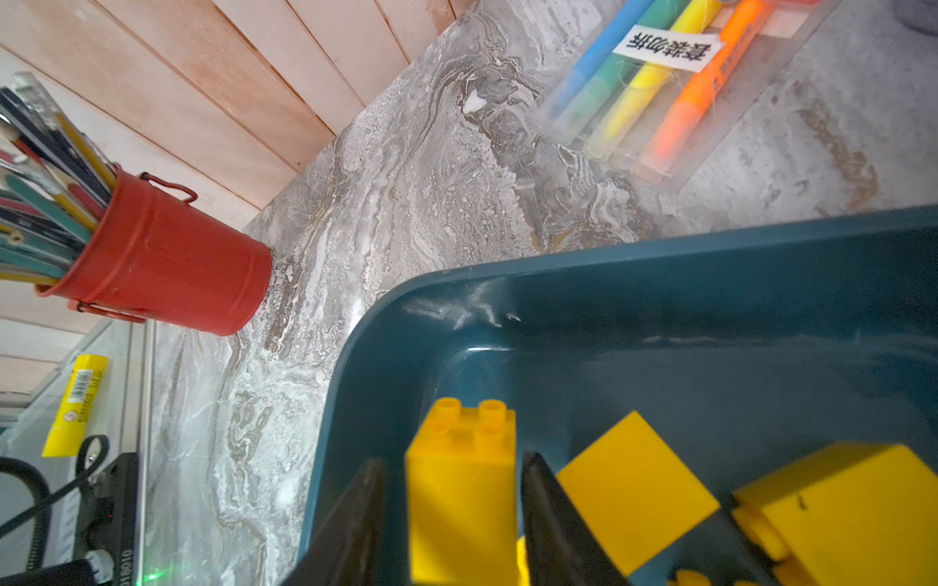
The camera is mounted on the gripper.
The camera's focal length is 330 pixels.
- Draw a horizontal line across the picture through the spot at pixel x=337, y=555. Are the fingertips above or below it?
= above
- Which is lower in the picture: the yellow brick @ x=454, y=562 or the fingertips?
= the yellow brick @ x=454, y=562
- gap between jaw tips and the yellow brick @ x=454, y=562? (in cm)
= 2.0
